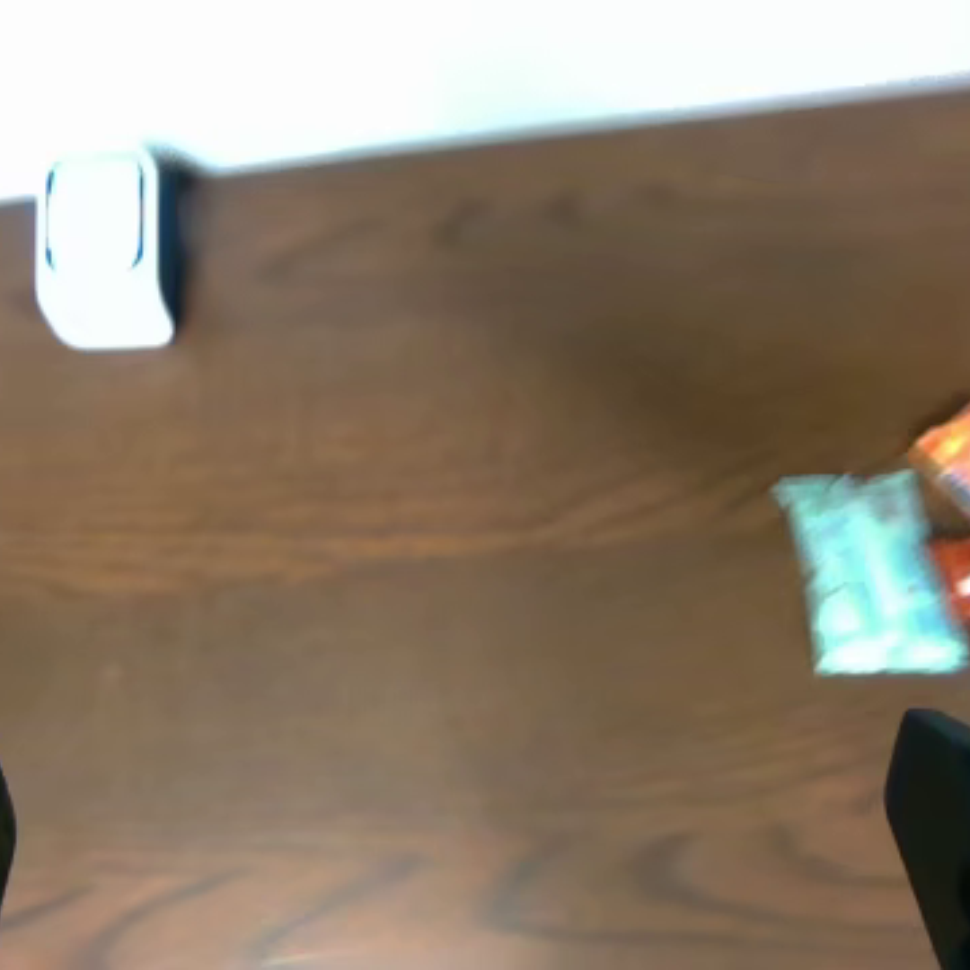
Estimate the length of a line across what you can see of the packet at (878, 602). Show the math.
Physical size: about 13.0 cm
Opposite edges: (849, 478), (895, 672)
Apparent size = sqrt((895 - 849)^2 + (672 - 478)^2) = 199 px
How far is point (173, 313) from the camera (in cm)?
66.7
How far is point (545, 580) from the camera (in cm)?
57.2
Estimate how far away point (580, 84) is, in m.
0.669
